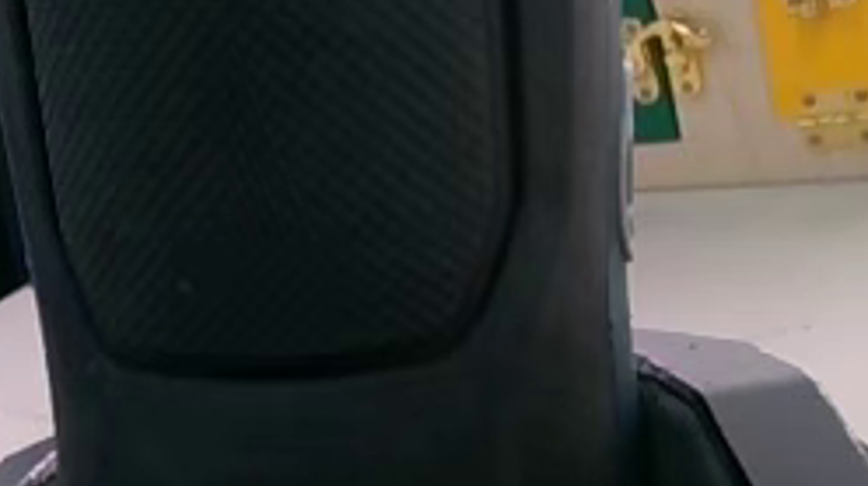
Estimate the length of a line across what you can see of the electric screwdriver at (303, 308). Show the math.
Actual size ≈ 3.3 cm
Endpoints: (43, 321), (624, 293)
Size in the image = √((624 − 43)² + (321 − 293)²) = 582 px
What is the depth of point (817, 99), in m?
0.52
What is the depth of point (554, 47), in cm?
6.7
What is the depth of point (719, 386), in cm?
8.0
